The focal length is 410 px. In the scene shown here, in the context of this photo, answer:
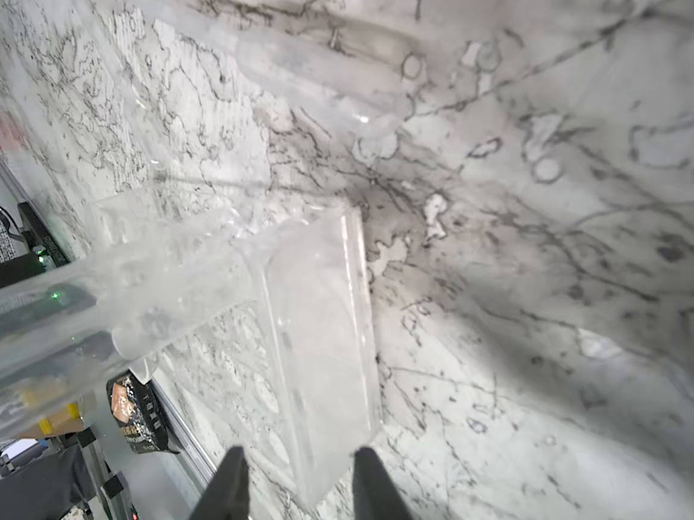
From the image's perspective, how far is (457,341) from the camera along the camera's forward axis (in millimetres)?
111

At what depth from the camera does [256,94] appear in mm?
125

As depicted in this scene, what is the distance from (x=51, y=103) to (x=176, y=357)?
189mm

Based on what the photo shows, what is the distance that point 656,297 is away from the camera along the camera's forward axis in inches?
3.13

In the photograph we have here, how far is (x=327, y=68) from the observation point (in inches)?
4.11

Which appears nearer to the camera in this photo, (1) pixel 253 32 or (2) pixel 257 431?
(1) pixel 253 32

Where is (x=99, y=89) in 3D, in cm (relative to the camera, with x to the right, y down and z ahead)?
(-13.3, -8.6, 20.0)

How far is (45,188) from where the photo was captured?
0.351 meters

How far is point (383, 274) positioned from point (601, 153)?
0.194 ft

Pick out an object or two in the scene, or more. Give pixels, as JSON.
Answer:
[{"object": "clear rack", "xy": [322, 343]}]

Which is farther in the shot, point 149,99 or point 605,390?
point 149,99

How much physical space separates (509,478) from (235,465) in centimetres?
7.5

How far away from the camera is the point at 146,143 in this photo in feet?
0.610

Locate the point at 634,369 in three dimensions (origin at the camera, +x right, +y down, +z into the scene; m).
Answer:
(0.055, 0.019, 0.087)

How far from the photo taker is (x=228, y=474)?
0.269 ft

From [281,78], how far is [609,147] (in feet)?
0.272

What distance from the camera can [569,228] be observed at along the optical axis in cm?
8.4

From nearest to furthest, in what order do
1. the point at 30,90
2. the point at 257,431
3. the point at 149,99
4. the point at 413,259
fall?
the point at 413,259 < the point at 149,99 < the point at 257,431 < the point at 30,90
